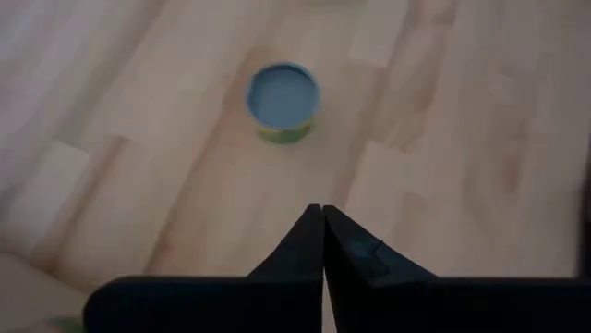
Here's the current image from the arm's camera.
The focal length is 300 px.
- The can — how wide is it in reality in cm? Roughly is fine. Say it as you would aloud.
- Six centimetres
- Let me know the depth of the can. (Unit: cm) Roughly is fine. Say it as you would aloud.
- Twenty-seven centimetres
